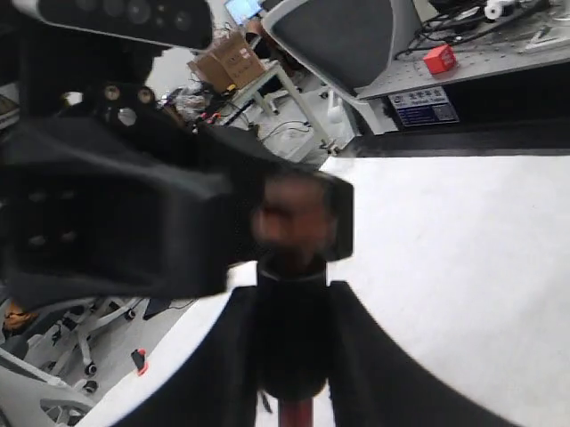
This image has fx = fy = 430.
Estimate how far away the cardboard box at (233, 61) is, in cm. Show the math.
Actual size ≈ 30.9 cm
Opposite edges: (206, 80), (251, 49)
Size in pixels = √((251 − 206)² + (80 − 49)²) = 55 px
Depth = focal length × actual size / size in pixels = 430 × 30.9 / 55 = 241.6 cm
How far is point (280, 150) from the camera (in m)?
2.69
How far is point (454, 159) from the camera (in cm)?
59.2
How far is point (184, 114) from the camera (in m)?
2.41
